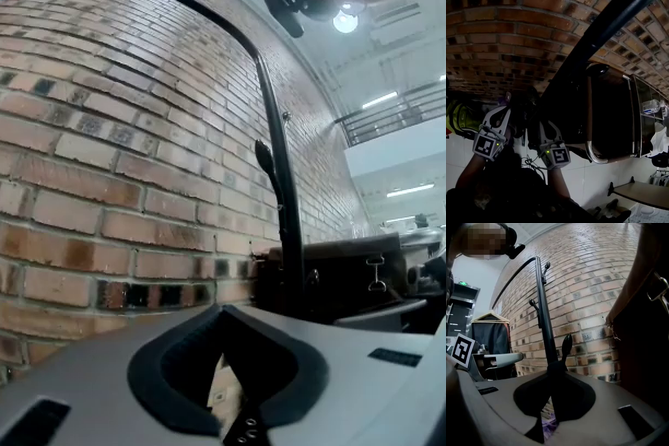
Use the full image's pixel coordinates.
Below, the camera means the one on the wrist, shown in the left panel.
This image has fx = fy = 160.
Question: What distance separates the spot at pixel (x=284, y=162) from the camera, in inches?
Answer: 8.0 in

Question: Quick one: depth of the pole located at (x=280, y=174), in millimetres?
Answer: 199 mm

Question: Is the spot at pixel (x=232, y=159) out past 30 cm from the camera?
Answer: Yes

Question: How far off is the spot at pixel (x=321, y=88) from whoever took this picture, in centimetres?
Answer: 344.2 cm

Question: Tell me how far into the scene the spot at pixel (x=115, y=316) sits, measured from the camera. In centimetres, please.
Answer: 23.8 cm

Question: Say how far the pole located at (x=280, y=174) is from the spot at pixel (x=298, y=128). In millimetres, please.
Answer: 1106 mm

